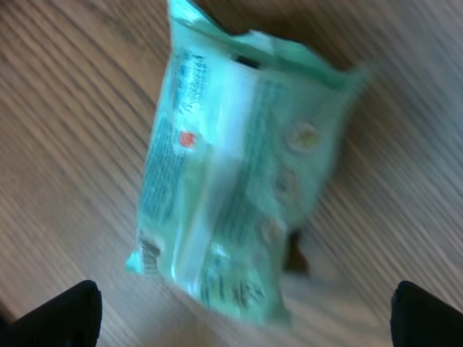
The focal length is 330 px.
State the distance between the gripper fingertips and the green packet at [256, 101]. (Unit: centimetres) 6.2 cm
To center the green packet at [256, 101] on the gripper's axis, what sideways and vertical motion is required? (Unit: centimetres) right 0.5 cm; up 4.9 cm
